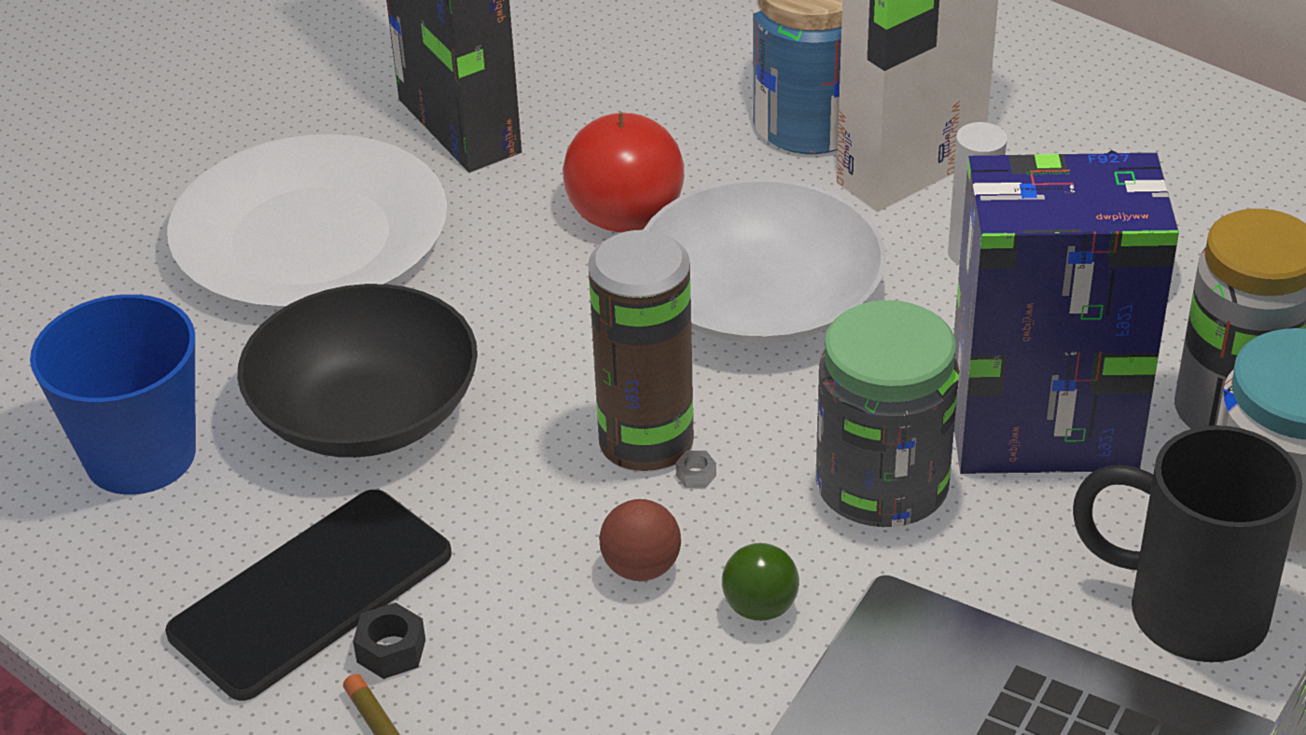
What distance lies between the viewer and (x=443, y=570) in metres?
1.17

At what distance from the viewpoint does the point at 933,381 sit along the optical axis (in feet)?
3.68

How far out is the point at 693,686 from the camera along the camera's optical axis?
1.11 meters

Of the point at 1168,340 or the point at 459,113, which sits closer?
the point at 1168,340

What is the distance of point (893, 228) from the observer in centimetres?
137.7

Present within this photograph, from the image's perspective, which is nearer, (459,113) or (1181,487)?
(1181,487)

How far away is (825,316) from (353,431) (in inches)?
11.16

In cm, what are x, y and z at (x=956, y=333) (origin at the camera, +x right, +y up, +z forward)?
(16.7, 1.9, 121.9)

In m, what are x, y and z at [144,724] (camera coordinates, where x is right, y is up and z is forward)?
(-0.252, -0.177, 1.099)

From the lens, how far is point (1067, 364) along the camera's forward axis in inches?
45.63

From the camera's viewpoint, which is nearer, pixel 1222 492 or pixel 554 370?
pixel 1222 492

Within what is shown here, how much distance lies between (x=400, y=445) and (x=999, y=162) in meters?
0.35

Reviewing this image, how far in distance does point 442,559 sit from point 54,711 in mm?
1261

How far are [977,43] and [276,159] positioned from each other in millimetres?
450

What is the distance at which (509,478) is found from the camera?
1.22 m

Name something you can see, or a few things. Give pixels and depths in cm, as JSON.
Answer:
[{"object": "cup", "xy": [117, 364], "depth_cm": 124.0}, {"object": "box", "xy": [1060, 310], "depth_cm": 113.4}]

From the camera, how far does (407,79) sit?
1.47 metres

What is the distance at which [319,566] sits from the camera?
1.16m
